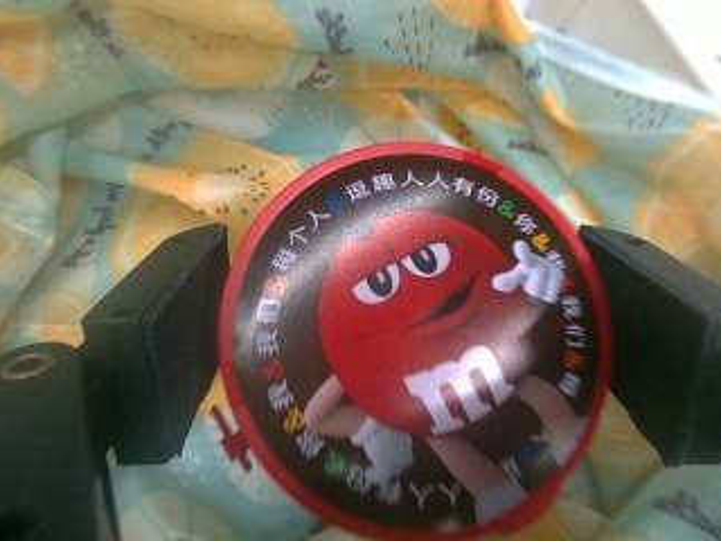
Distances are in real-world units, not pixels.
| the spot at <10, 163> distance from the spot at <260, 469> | 10.4 centimetres |
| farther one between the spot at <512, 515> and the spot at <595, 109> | the spot at <595, 109> |
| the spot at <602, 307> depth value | 8.8 centimetres |
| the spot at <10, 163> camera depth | 12.5 centimetres |
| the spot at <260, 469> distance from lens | 13.7 centimetres |
